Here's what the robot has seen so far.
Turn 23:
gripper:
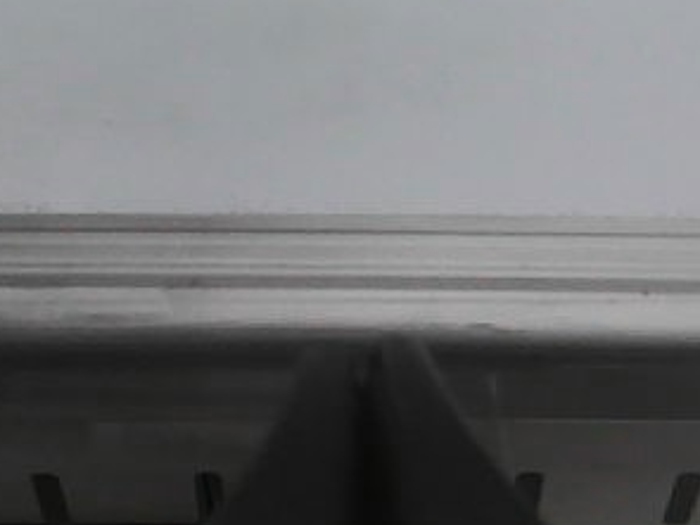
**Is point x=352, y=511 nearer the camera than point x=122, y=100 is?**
yes

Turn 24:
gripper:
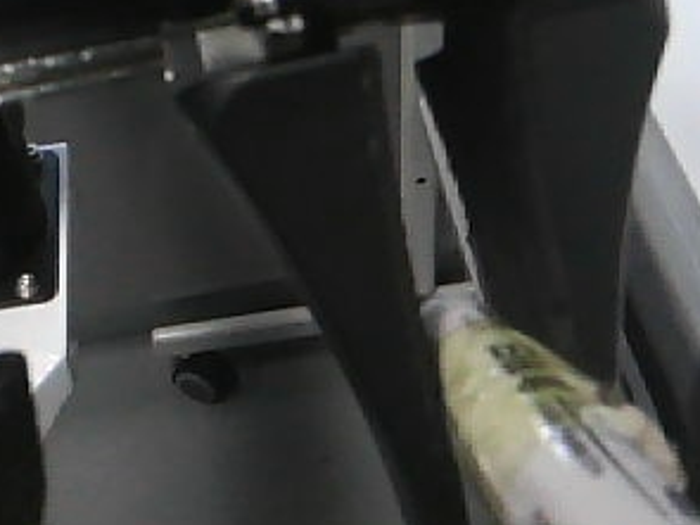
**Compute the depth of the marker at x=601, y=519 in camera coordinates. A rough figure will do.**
106 mm

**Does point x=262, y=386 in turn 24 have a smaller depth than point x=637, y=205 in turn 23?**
no

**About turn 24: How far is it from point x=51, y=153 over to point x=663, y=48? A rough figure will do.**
373 mm

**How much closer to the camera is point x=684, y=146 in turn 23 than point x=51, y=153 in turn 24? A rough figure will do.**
293 mm

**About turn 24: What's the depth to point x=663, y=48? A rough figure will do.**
155 mm

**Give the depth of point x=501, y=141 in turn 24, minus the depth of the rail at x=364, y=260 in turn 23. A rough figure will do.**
-39 mm

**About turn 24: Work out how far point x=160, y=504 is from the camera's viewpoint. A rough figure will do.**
1253 mm

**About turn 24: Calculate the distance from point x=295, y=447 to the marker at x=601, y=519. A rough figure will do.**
1178 mm

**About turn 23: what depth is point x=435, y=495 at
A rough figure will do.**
87 mm

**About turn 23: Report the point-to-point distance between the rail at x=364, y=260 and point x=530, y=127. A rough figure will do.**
36 mm

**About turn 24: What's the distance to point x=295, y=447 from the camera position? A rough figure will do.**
1269 mm

